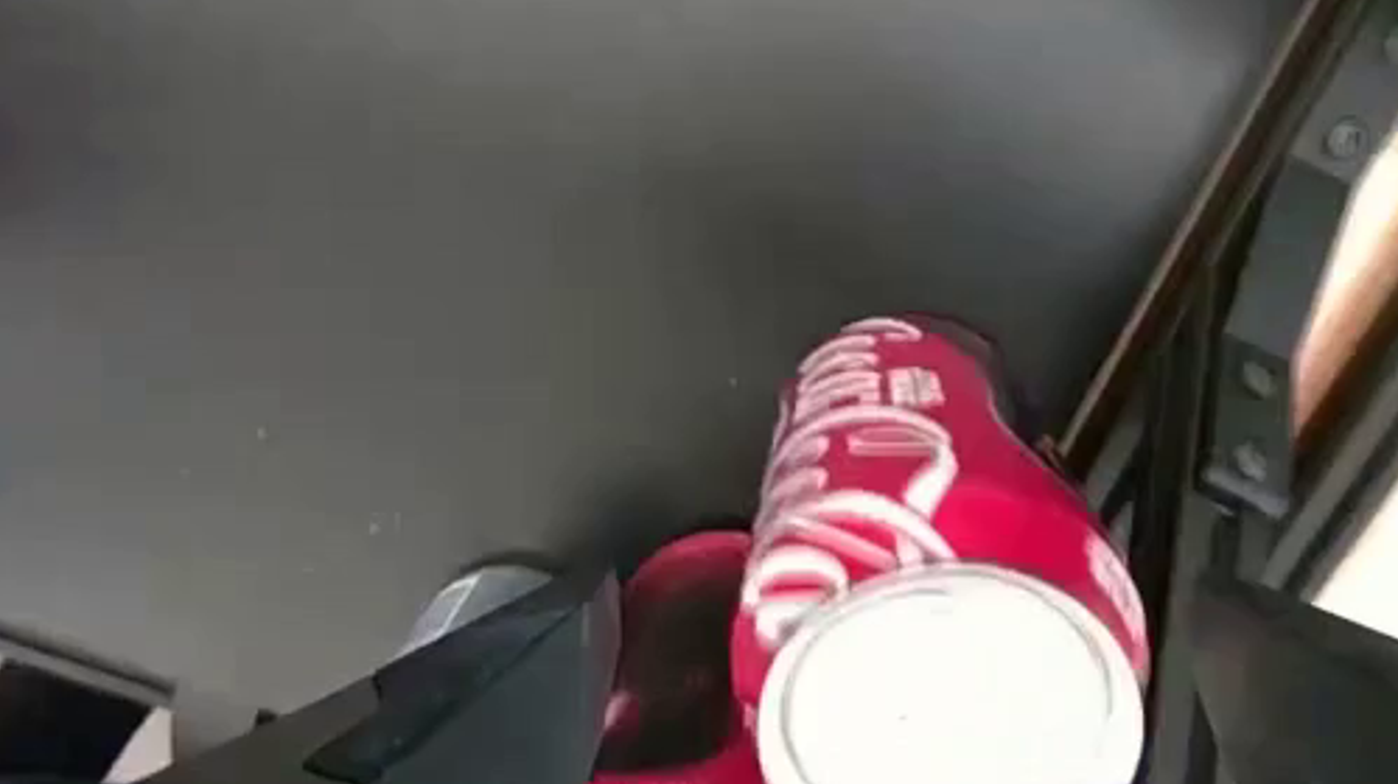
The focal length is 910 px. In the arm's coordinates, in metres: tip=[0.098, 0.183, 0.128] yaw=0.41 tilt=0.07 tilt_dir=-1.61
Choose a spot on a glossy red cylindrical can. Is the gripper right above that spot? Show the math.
Glossy red cylindrical can: at (945, 642)
Going straight down, the gripper lands at: (895, 482)
Gap right in the image ≈ 0.007 m
Gap up in the image ≈ -0.017 m
Image right, in the arm's axes = (cos(yaw), sin(yaw)) = (cos(0.41), sin(0.41)) = (0.917, 0.399)
Image up, in the arm's axes = (-sin(yaw), cos(yaw)) = (-0.399, 0.917)
Move = gap right * image right + gap up * image up = 0.007 * (0.917, 0.399) + (-0.017) * (-0.399, 0.917) = (0.013, -0.013) m
Goal = tip + move = (0.098, 0.183) + (0.013, -0.013) = (0.111, 0.170) m
Length of the move = sqrt(0.013^2 + (-0.013)^2) = 0.018 m
Lined up (within 0.02 m)? 0.018 < 0.02, so yes
